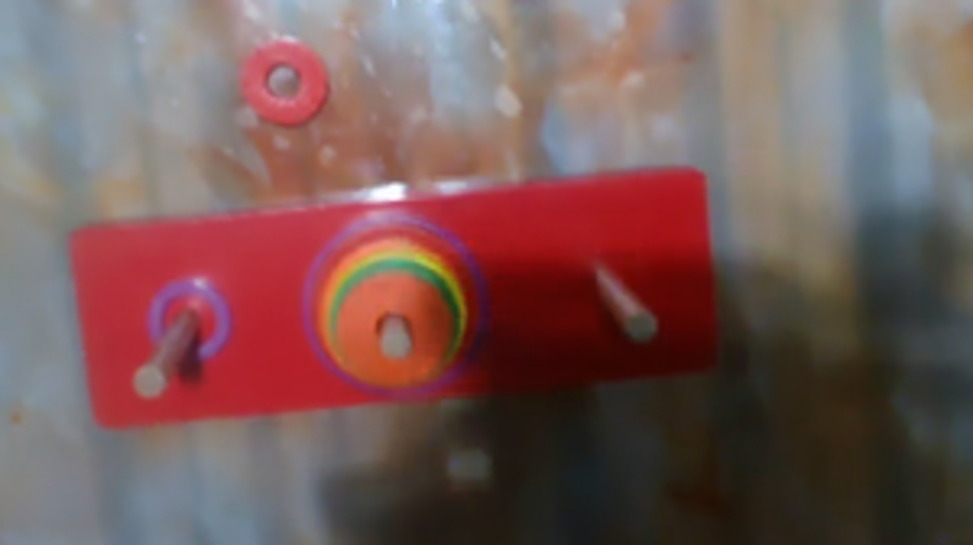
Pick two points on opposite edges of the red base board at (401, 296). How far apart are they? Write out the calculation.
Physical span ~ 18.0 cm
Endpoints: (81, 325), (711, 269)
Span in pixels = sqrt((711 - 81)**2 + (325 - 269)**2) = 632 px
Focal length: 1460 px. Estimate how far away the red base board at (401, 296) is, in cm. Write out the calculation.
Distance = focal length * physical span / span in pixels = 1460 * 18.0 / 632 = 41.6 cm
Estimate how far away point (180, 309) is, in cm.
41.7
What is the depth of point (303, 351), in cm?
41.8
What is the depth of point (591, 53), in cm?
41.1
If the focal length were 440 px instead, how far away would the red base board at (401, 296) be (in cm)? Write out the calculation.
Distance = focal length * physical span / span in pixels = 440 * 18.0 / 632 = 12.5 cm
